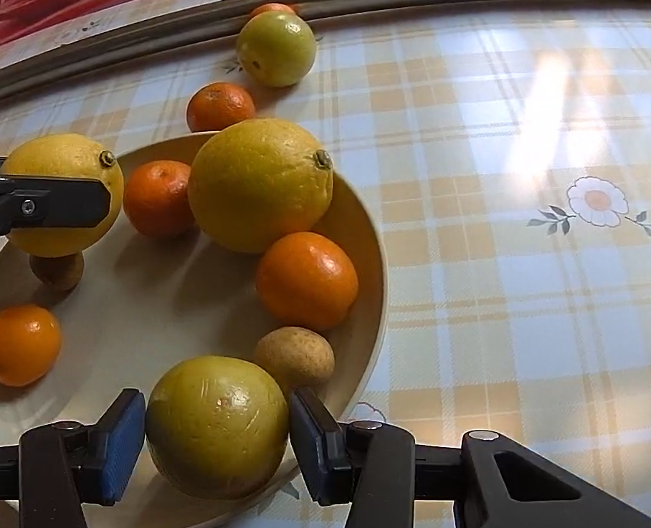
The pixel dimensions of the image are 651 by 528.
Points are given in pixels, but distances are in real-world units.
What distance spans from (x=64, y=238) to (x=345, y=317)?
0.362 ft

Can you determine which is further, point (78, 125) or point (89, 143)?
point (78, 125)

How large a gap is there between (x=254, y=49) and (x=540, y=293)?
20.4 centimetres

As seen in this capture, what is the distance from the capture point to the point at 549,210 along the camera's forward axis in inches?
9.00

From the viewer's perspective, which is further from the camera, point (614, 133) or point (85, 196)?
point (614, 133)

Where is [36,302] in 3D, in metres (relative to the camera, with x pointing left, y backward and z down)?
(0.142, -0.238, 0.019)

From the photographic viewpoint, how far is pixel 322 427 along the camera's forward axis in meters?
0.105

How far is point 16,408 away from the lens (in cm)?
20.2

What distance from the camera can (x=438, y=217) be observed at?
0.779 ft

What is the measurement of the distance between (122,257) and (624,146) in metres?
0.263

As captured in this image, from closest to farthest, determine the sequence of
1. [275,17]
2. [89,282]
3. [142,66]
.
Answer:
[89,282] → [275,17] → [142,66]

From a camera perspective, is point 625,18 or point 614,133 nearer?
point 614,133

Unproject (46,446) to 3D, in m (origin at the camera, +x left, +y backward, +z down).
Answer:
(0.046, -0.078, 0.031)

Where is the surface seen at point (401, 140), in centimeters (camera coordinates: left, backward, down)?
(-4.1, -27.1, -6.3)

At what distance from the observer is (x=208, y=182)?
0.682ft

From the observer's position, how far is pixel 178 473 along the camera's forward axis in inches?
4.56

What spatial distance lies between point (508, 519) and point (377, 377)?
0.434 feet

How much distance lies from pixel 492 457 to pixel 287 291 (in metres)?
0.118

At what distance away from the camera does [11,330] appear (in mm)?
198

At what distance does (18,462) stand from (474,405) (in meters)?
0.154

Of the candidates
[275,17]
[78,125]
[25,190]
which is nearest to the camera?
[25,190]

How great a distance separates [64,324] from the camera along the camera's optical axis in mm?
232

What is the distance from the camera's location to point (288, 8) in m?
0.321
